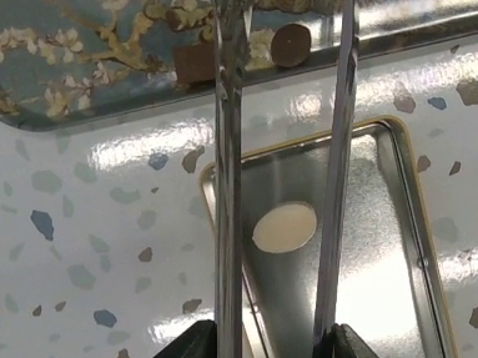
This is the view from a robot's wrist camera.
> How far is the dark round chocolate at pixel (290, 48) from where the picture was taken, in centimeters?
28
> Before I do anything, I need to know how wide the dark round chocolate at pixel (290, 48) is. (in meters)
0.02
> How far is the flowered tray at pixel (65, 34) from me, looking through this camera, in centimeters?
29
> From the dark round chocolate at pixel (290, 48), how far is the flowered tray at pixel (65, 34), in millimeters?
137
